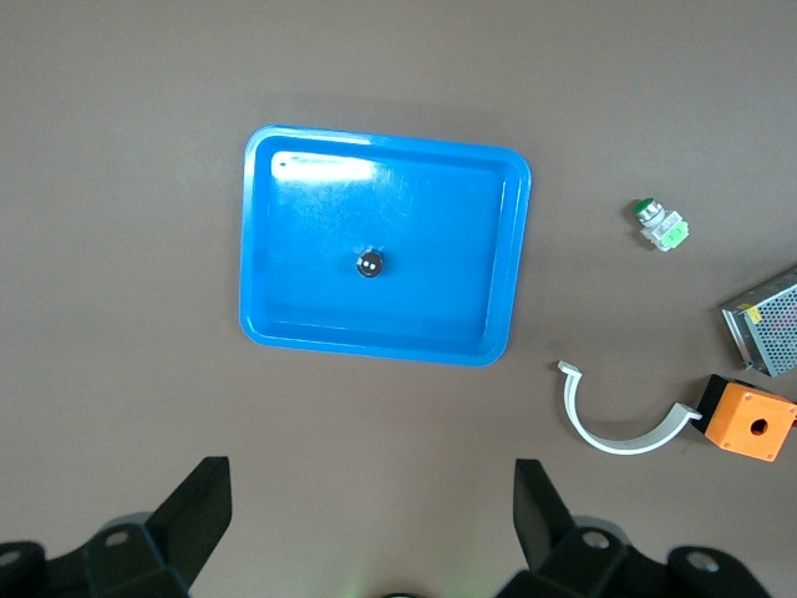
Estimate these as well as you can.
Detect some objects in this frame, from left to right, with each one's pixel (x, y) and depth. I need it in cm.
1. blue plastic tray: [354, 243], 60.2 cm
2. small black round button: [370, 264], 56.3 cm
3. green and white connector: [666, 229], 57.0 cm
4. white curved plastic part: [679, 415], 63.1 cm
5. orange and black box: [739, 416], 57.9 cm
6. metal power supply: [762, 320], 58.1 cm

